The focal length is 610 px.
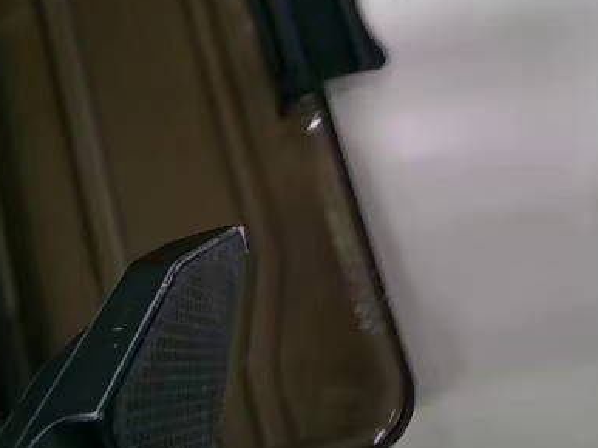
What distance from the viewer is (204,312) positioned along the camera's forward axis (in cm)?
8.6

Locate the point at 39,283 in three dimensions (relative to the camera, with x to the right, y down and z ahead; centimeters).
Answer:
(-6.0, 1.4, 14.9)

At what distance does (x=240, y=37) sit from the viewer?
0.159 m

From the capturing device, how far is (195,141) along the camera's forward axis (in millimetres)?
154

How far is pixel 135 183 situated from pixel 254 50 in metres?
0.045

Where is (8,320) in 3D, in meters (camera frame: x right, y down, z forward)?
(-0.066, 0.022, 0.147)

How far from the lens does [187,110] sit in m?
0.156

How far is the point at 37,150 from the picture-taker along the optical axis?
156 mm

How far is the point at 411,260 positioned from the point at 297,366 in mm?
37

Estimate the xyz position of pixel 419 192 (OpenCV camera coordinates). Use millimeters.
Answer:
(30, -8, 151)

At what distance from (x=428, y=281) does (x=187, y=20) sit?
3.58 inches

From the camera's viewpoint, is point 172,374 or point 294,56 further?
point 294,56

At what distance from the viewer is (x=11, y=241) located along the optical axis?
15.2cm

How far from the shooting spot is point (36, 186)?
6.07 inches

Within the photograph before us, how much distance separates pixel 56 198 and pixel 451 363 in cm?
10.2

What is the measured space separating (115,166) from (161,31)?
0.123 feet

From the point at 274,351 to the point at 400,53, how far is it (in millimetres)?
84

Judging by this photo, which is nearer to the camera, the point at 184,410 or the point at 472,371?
the point at 184,410

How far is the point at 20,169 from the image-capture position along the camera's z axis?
15.6 centimetres

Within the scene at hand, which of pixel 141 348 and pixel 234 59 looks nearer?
pixel 141 348

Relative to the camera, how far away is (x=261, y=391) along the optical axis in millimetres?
137
